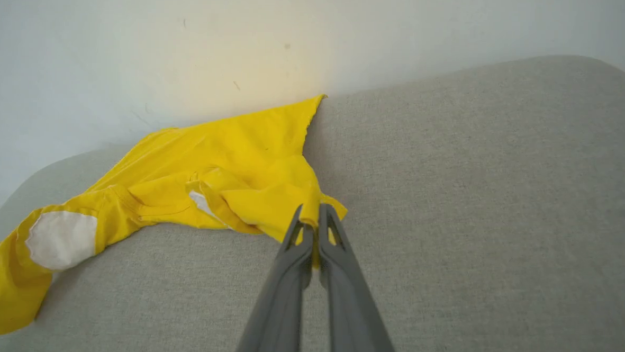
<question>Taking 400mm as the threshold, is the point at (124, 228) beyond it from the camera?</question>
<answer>No.</answer>
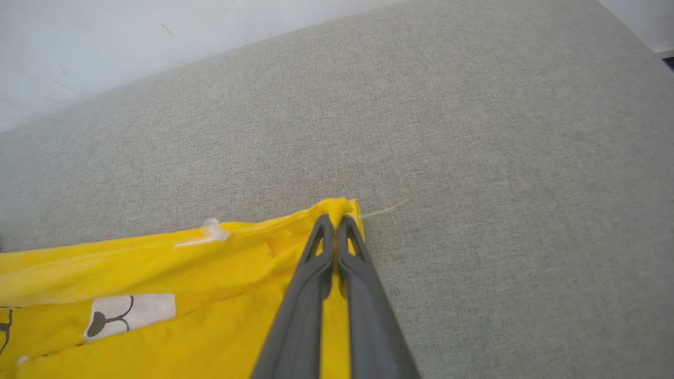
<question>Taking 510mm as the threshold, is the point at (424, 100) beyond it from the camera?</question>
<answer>No.</answer>
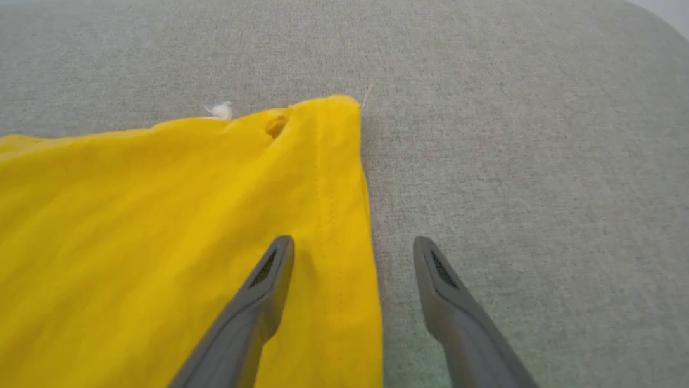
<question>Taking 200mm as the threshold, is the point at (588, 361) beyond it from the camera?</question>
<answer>No.</answer>
